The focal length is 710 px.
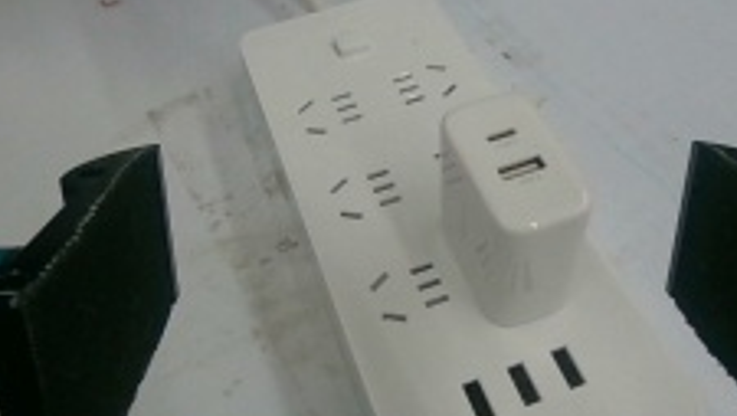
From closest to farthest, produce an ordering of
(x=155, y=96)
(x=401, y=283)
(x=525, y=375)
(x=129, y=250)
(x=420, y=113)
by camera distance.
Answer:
(x=129, y=250)
(x=525, y=375)
(x=401, y=283)
(x=420, y=113)
(x=155, y=96)

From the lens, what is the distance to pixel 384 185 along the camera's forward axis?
249 mm

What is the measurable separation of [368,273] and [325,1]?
0.608 ft

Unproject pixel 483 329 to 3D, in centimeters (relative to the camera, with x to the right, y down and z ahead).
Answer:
(3.4, 3.6, 21.2)

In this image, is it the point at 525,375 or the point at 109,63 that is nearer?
the point at 525,375

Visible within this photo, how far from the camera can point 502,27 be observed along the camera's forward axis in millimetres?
339

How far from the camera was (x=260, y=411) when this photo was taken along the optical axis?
0.761ft

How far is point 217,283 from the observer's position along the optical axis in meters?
0.26

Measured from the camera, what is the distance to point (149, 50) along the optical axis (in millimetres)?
348

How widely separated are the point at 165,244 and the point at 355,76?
7.05 inches

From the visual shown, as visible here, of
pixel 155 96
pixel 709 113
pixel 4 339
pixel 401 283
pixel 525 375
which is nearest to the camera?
pixel 4 339

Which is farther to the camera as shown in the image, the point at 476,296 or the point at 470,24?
the point at 470,24

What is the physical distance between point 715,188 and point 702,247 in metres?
0.01

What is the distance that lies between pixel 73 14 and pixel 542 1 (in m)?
0.24

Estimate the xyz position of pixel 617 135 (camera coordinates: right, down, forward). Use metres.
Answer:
(0.102, -0.029, 0.293)

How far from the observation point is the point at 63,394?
79 millimetres

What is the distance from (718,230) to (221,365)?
18.1 centimetres

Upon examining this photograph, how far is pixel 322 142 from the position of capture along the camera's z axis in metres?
0.26

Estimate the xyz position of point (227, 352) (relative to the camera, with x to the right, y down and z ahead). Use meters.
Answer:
(-0.049, 0.050, 0.246)

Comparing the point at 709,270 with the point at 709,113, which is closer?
the point at 709,270

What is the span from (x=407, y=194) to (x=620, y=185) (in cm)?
9.1

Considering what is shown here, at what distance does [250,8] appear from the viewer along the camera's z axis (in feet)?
1.19

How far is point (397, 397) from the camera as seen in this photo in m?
0.20
